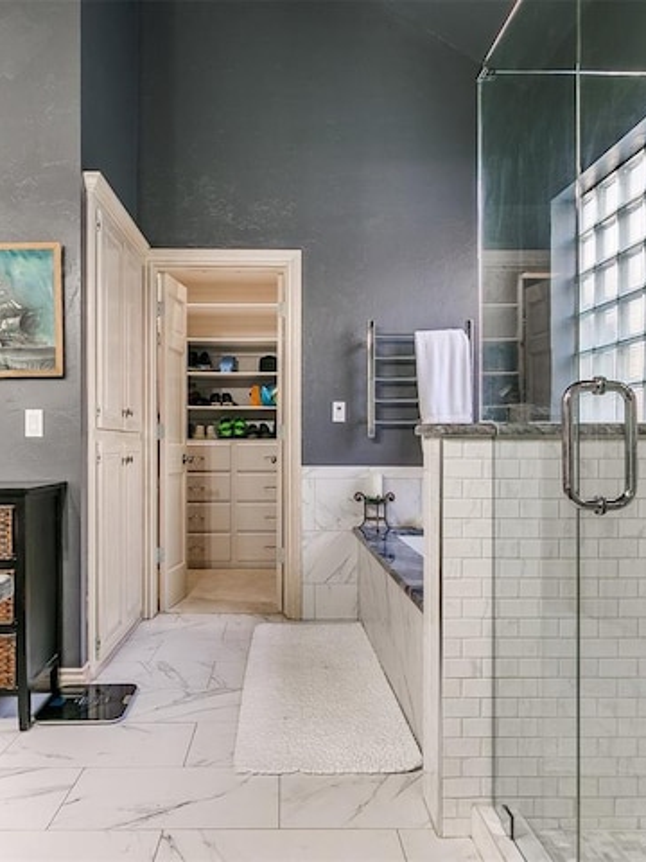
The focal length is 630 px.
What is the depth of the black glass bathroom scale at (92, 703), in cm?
232.6
